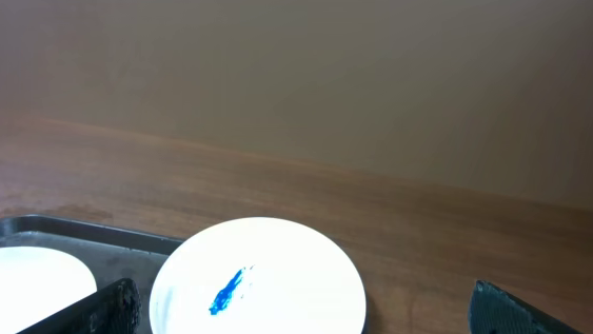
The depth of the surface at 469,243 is 45 cm.
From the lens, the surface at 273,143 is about 63 cm away.
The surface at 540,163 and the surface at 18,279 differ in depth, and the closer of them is the surface at 18,279.
